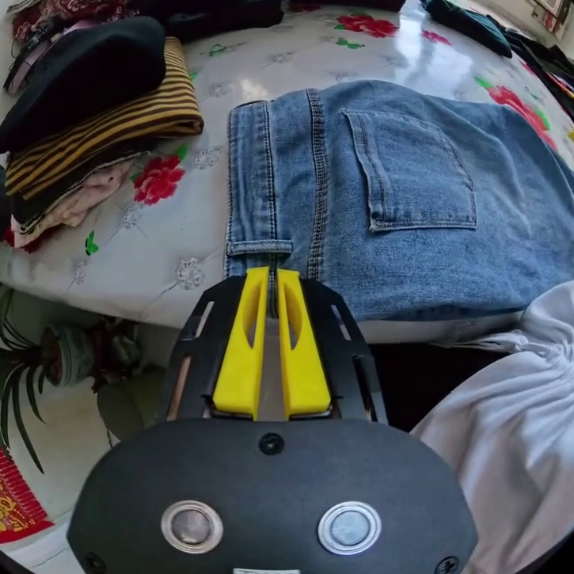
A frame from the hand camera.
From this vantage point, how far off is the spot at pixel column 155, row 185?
~21.9 cm

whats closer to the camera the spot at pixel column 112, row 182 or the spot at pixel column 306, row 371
the spot at pixel column 306, row 371

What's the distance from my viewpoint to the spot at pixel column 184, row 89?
~18.8 cm

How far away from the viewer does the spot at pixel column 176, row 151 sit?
~22.4 cm

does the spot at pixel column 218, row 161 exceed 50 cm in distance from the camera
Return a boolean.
false

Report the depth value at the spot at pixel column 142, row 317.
~22.5 cm

